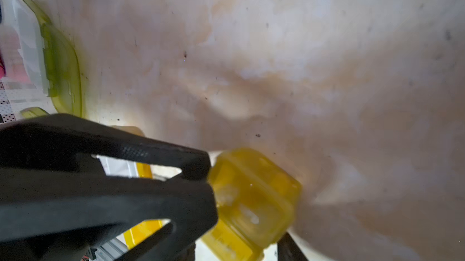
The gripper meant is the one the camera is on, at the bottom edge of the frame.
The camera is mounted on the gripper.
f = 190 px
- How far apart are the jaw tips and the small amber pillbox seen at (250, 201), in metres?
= 0.027
